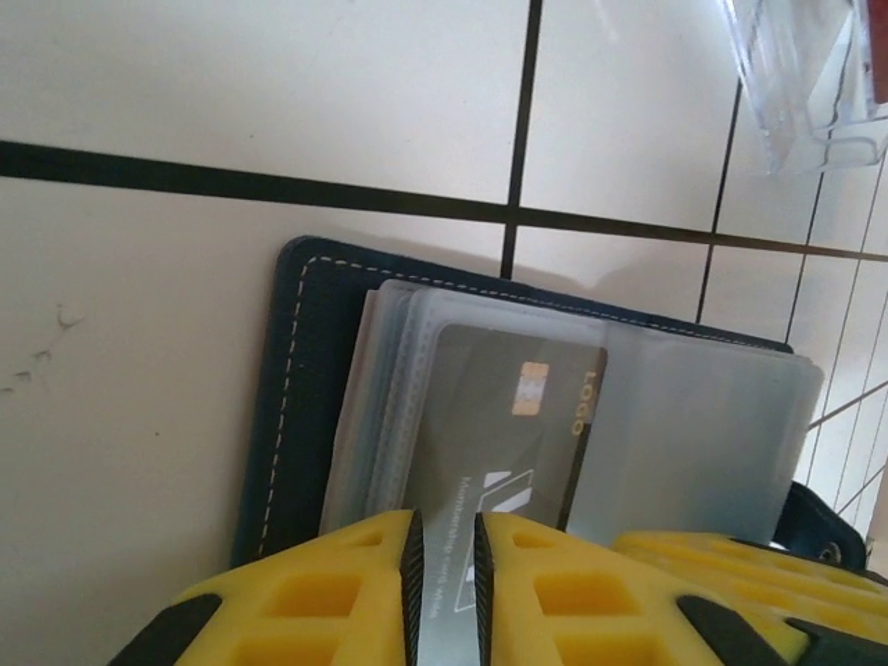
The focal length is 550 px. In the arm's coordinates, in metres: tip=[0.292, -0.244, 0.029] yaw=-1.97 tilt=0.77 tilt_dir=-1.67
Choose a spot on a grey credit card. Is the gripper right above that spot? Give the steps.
Grey credit card: pixel (509, 396)
Where the gripper would land: (421, 518)
Gap right in the picture ≈ 0.021 m
Gap up in the picture ≈ 0.019 m
Picture right, in the arm's axes = (cos(yaw), sin(yaw)) = (cos(-1.97), sin(-1.97)) = (-0.389, -0.921)
Picture up, in the arm's axes = (-sin(yaw), cos(yaw)) = (0.921, -0.389)
Move = gap right × picture right + gap up × picture up = 0.021 × (-0.389, -0.921) + 0.019 × (0.921, -0.389) = (0.009, -0.027) m
Target = tip + move = (0.292, -0.244) + (0.009, -0.027) = (0.301, -0.271) m
Distance to move = √(0.009² + (-0.027)²) = 0.028 m
Lined up (within 0.02 m)? 0.028 ≥ 0.02, so no
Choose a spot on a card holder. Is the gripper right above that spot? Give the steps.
Card holder: pixel (325, 276)
Where the gripper would land: (421, 518)
Gap right in the picture ≈ -0.012 m
Gap up in the picture ≈ 0.045 m
Picture right, in the arm's axes = (cos(yaw), sin(yaw)) = (cos(-1.97), sin(-1.97)) = (-0.389, -0.921)
Picture up, in the arm's axes = (-sin(yaw), cos(yaw)) = (0.921, -0.389)
Move = gap right × picture right + gap up × picture up = -0.012 × (-0.389, -0.921) + 0.045 × (0.921, -0.389) = (0.046, -0.006) m
Target = tip + move = (0.292, -0.244) + (0.046, -0.006) = (0.338, -0.250) m
Distance to move = √(0.046² + (-0.006)²) = 0.046 m
Lined up (within 0.02 m)? 0.046 ≥ 0.02, so no
